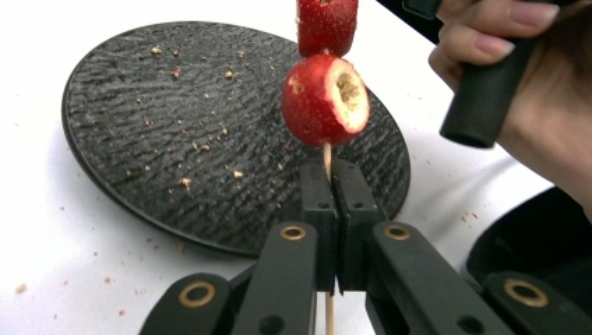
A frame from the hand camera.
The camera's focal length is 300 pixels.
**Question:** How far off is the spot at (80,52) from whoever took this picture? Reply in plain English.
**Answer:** The distance between the lens and the spot at (80,52) is 20.5 cm.

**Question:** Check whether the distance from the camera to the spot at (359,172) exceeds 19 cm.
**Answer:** no

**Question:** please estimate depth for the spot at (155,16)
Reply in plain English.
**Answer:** The depth of the spot at (155,16) is 26.7 cm.

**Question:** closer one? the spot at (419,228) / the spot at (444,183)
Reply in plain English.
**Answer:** In the comparison between the spot at (419,228) and the spot at (444,183), the closer to the camera is the spot at (419,228).

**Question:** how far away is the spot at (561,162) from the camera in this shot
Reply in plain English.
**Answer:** The camera is separated from the spot at (561,162) by 12.4 cm.

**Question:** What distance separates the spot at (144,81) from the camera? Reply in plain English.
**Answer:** The depth of the spot at (144,81) is 18.6 cm.

